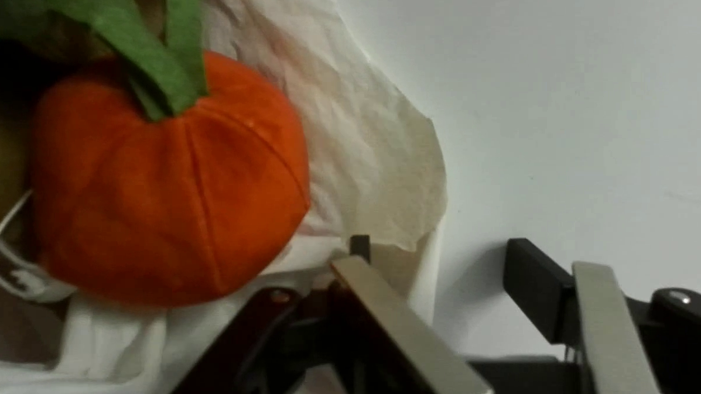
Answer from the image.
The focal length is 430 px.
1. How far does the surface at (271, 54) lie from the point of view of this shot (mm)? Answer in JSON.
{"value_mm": 149}
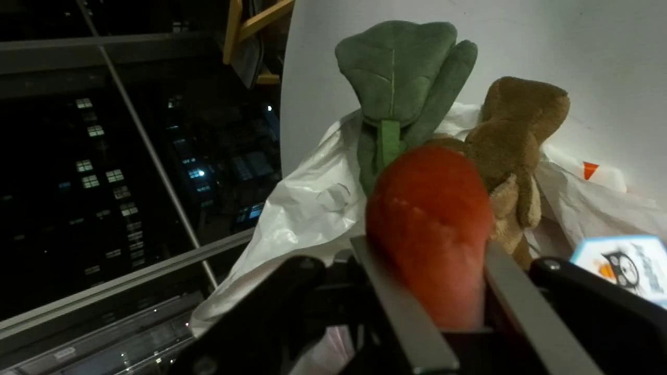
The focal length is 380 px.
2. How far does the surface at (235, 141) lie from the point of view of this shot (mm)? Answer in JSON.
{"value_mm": 2642}
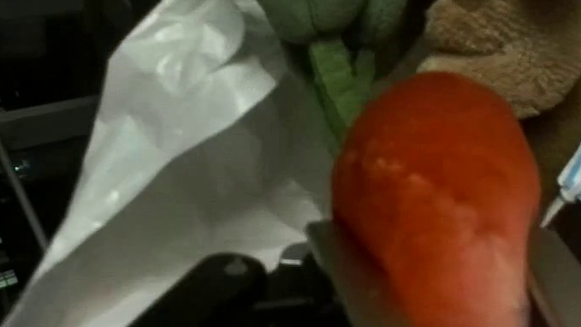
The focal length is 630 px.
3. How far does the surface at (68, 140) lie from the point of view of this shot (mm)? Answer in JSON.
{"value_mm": 2565}
